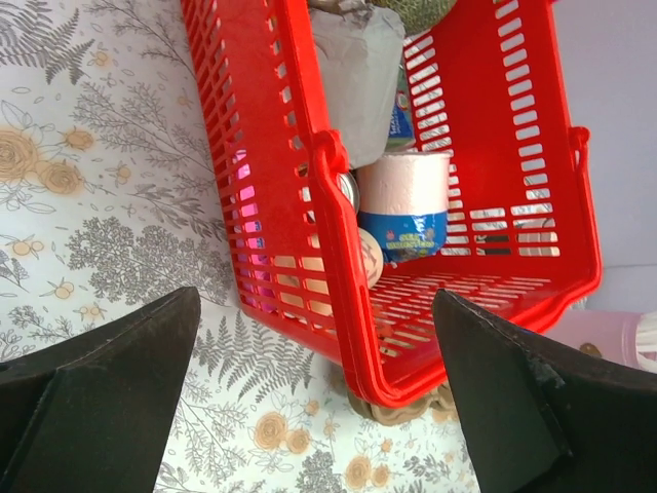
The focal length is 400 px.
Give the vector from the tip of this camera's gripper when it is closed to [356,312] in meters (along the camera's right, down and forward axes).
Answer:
(0.021, 0.015, 0.065)

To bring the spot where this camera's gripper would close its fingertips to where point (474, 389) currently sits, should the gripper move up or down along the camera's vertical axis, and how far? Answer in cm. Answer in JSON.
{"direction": "down", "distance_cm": 2.1}

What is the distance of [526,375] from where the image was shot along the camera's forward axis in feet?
0.275

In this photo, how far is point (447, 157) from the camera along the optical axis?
0.438m

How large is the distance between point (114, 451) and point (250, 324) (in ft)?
1.156

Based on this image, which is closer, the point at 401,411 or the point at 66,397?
the point at 66,397

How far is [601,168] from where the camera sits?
722 millimetres

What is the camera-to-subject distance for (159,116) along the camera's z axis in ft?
1.306

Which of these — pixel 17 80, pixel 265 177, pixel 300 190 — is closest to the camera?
pixel 300 190

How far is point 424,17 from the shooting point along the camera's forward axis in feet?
1.326

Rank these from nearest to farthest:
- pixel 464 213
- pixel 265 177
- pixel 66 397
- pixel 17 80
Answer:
pixel 66 397 → pixel 265 177 → pixel 17 80 → pixel 464 213

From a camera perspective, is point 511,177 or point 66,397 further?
point 511,177

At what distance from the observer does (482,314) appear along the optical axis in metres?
0.114

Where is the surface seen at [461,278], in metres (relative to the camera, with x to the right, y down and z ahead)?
(0.162, 0.033, 0.463)

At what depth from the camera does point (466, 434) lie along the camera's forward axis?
11.8 cm

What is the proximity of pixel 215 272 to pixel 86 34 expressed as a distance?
0.826ft

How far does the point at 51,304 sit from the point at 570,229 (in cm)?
48.8

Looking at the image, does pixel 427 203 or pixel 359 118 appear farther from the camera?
pixel 427 203

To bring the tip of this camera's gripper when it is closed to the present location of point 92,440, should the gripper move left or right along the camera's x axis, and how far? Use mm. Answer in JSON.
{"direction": "left", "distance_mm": 45}

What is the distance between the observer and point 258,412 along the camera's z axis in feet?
1.435

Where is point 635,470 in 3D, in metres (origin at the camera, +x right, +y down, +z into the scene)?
(0.047, 0.033, 0.059)

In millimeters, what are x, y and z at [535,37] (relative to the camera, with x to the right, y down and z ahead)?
(212, -210, 392)

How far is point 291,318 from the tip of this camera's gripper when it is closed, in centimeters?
17.3

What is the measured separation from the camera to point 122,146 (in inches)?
14.86

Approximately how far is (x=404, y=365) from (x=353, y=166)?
0.184m

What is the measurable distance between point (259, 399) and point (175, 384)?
335 mm

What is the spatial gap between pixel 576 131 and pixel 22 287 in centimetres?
51.6
